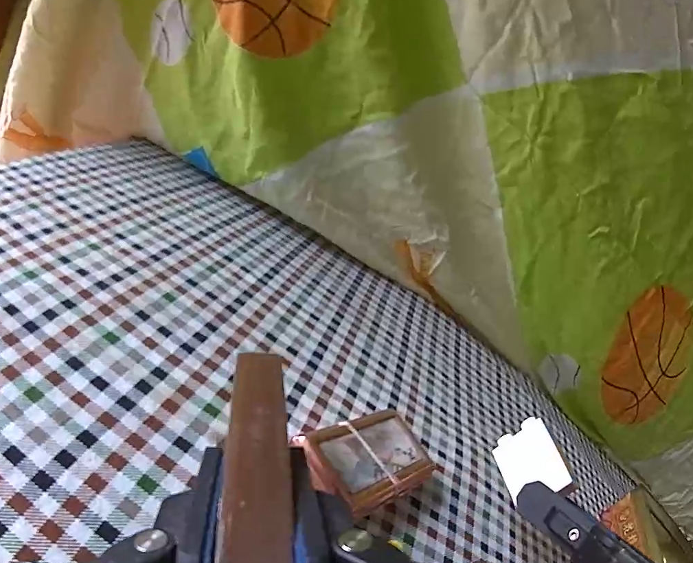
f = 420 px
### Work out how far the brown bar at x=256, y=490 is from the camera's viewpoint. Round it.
8 cm.

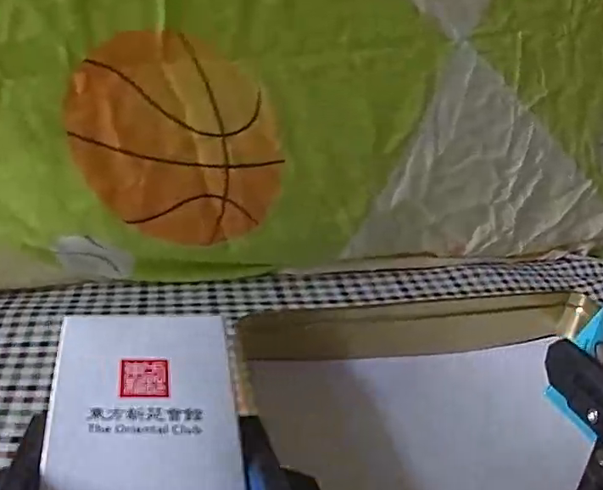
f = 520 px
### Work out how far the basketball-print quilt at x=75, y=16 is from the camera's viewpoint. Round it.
29 cm.

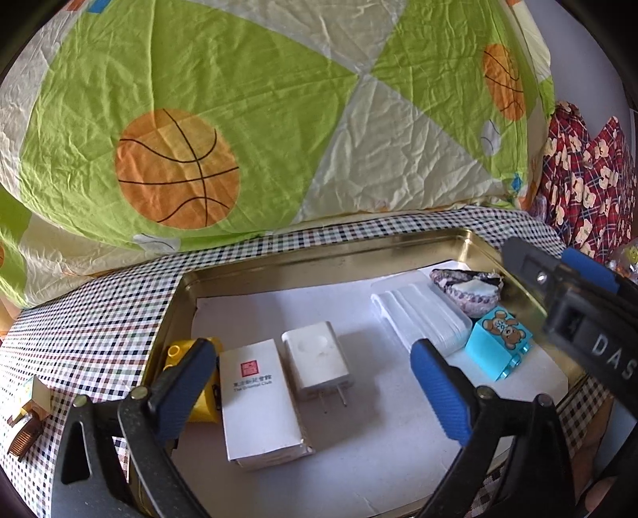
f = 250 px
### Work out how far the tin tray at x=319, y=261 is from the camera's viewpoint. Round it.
22 cm.

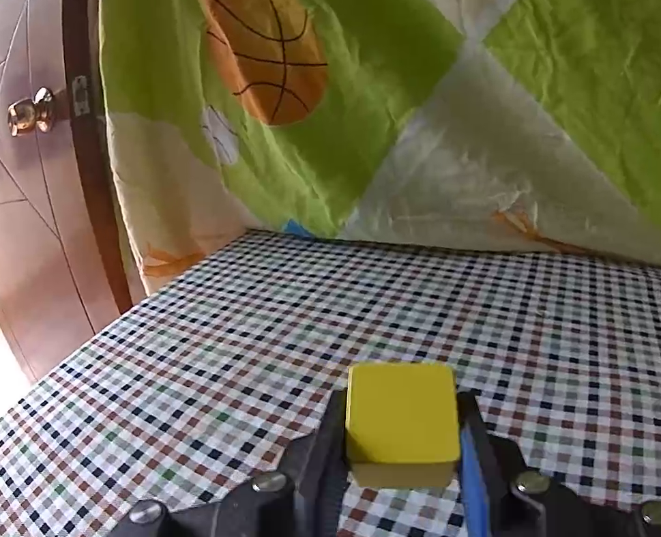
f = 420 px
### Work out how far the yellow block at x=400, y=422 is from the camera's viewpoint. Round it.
10 cm.

